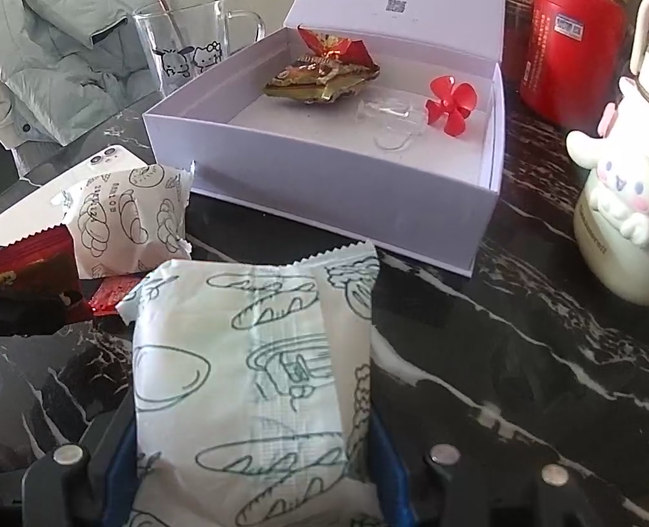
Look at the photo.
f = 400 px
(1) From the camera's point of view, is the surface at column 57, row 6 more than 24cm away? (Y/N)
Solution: Y
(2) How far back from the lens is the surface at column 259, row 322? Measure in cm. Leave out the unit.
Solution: 9.8
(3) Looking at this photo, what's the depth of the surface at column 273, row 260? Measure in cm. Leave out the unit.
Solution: 22.5
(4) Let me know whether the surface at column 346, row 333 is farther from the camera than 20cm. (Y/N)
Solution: N
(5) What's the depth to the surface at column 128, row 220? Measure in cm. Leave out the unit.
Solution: 19.3
